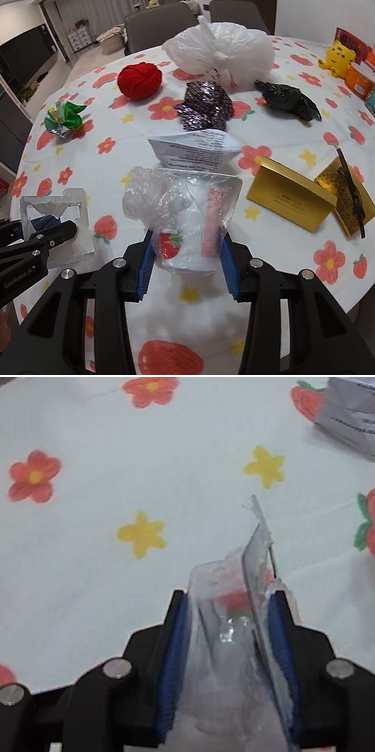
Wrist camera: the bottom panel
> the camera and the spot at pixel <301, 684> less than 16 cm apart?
Yes.
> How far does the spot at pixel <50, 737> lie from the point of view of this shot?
About 7.5 cm.
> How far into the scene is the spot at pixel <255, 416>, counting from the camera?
Looks like 20.4 cm.
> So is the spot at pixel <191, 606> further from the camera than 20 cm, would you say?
No.
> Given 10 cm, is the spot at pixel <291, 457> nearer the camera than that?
No.
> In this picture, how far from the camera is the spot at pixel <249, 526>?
About 18.9 cm.
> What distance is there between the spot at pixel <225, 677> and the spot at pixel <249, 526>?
About 9.9 cm, straight-line.
